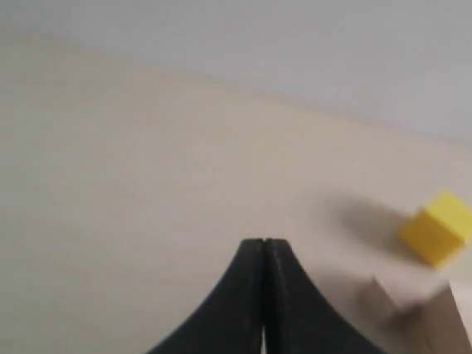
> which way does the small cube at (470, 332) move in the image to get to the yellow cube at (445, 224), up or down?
up
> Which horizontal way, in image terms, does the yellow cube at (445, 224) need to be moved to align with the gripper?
left
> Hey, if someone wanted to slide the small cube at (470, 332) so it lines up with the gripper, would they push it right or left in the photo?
left
